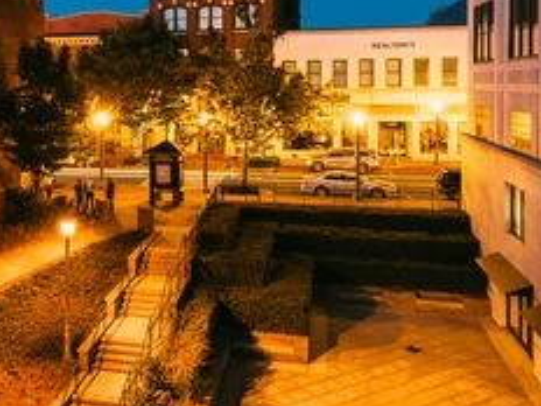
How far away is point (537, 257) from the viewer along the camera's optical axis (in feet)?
70.7

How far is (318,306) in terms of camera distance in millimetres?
26660

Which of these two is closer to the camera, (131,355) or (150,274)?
(131,355)

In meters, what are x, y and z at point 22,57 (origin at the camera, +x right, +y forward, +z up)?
(-9.46, 29.57, 5.60)

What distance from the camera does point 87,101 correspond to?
118ft

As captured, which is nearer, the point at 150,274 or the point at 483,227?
the point at 150,274

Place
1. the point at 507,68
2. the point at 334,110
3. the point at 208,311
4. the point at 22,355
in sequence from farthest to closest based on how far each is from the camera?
the point at 334,110 → the point at 507,68 → the point at 208,311 → the point at 22,355

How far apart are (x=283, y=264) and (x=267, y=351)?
5824mm

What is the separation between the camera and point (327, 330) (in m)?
24.3

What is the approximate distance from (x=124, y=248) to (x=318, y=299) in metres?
6.82

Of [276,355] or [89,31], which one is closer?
[276,355]

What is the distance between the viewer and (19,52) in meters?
30.3

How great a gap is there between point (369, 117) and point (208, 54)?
19694 millimetres

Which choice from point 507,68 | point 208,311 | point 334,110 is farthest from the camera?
point 334,110

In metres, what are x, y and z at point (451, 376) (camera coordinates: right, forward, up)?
(4.38, 21.02, -4.35)

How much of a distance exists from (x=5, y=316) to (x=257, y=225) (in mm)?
13100

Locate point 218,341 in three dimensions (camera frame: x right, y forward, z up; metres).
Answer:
(-1.43, 21.33, -3.70)

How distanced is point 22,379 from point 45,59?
16229 mm

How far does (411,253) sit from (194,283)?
941cm

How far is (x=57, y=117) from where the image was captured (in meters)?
29.1

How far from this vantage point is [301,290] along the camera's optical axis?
914 inches

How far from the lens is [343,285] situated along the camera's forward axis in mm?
29365

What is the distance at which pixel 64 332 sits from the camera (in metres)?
18.1
